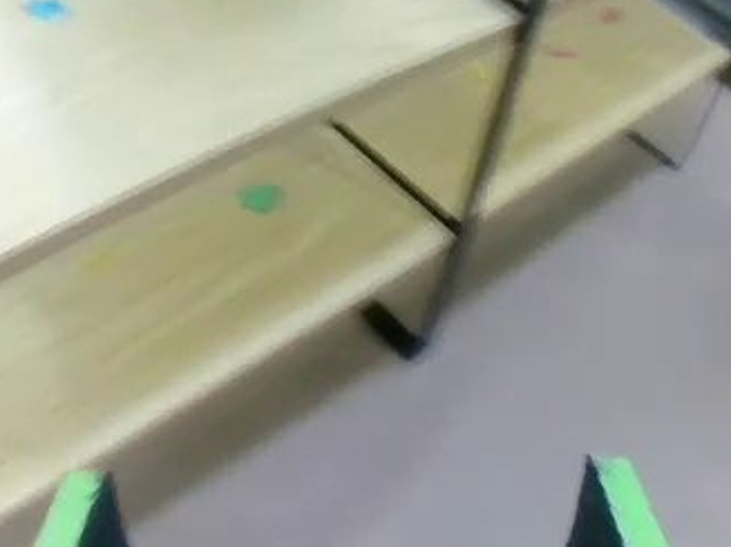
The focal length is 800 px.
[request] What's the as-the-crow-flies distance from pixel (416, 123) to pixel (513, 380)?
(A) 10.9 centimetres
(B) 22.9 centimetres
[reply] (B)
[request] Can you estimate how far pixel (363, 376) is from pixel (329, 152)?
(A) 9.2 centimetres
(B) 37.8 centimetres
(C) 18.6 centimetres
(D) 76.8 centimetres
[reply] (C)
[request] From where this photo was taken, how far away is pixel (416, 123)?
(A) 93.5 centimetres
(B) 59.2 centimetres
(C) 147.6 centimetres
[reply] (B)
[request] What is the Euclidean distance between pixel (537, 429) and pixel (649, 356)?
(A) 25.9 centimetres
(B) 14.1 centimetres
(C) 47.8 centimetres
(D) 88.1 centimetres
[reply] (B)
[request] Estimate the distance from the camera to pixel (513, 380).
(A) 130.6 centimetres
(B) 66.2 centimetres
[reply] (B)
